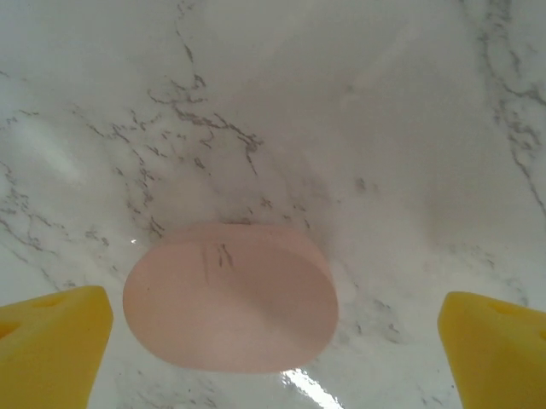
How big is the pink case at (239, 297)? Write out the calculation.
Real size ~ 5.8 cm
Edge pixels: (123, 293), (337, 301)
Size in the image = sqrt((337 - 123)**2 + (301 - 293)**2) = 214 px
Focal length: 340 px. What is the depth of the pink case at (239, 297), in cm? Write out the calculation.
Distance = focal length * real size / size in the image = 340 * 5.8 / 214 = 9.2 cm
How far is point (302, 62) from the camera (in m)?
0.095
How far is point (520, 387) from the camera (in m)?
0.065
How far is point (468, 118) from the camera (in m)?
0.097
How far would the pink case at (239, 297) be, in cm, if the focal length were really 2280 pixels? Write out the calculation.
Distance = focal length * real size / size in the image = 2280 * 5.8 / 214 = 61.8 cm
